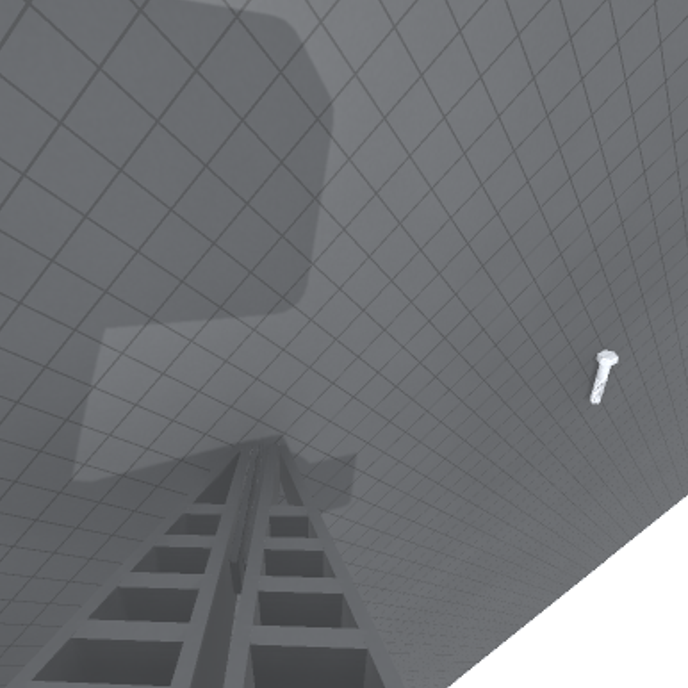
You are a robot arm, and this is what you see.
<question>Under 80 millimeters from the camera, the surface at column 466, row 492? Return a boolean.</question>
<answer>false</answer>
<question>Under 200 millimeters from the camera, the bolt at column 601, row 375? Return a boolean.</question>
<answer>true</answer>
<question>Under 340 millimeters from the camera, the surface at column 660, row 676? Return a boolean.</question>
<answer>false</answer>
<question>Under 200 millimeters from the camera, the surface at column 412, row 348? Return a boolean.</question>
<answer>true</answer>
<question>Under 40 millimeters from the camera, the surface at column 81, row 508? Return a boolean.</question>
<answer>false</answer>
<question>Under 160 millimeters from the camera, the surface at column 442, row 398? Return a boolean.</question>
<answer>true</answer>
